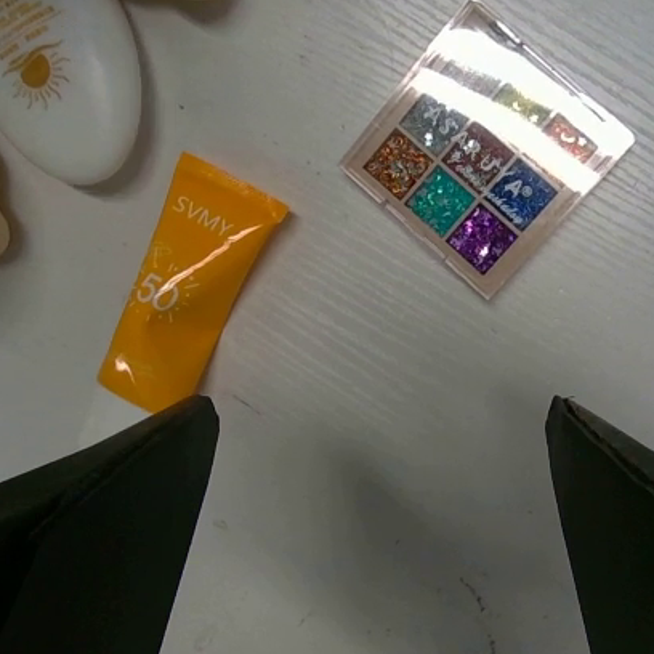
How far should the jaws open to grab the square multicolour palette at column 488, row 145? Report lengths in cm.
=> 7.2 centimeters
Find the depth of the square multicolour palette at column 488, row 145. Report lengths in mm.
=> 212 millimeters
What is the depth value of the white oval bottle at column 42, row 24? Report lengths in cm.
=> 21.0 centimeters
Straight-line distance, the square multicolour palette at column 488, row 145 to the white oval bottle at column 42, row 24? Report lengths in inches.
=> 6.1 inches
